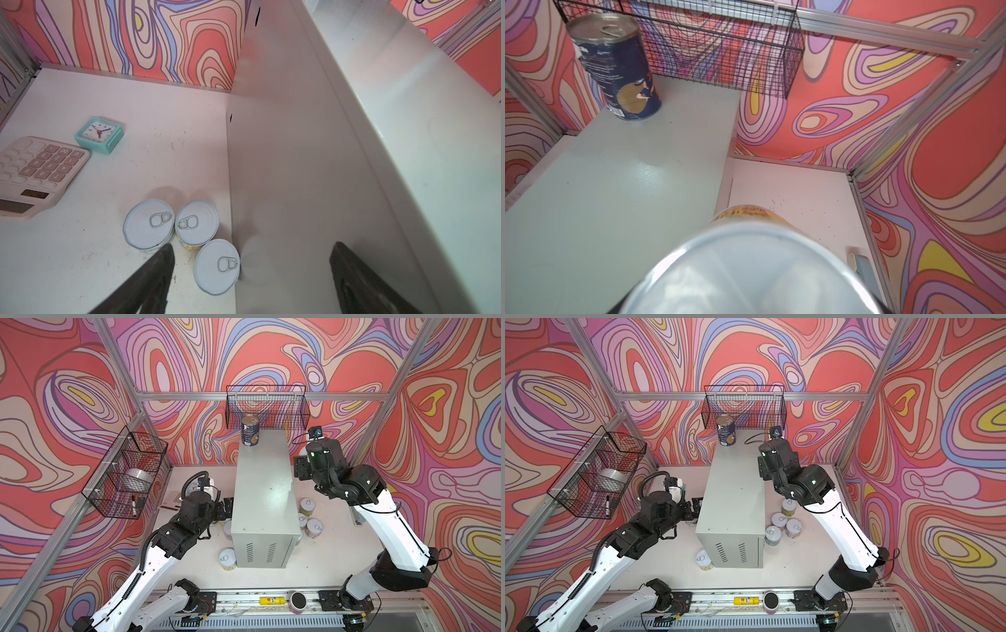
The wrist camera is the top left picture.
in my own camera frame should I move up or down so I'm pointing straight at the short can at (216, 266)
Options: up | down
down
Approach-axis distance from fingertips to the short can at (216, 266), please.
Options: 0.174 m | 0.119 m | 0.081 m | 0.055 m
0.119 m
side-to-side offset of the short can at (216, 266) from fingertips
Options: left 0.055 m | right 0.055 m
left 0.055 m
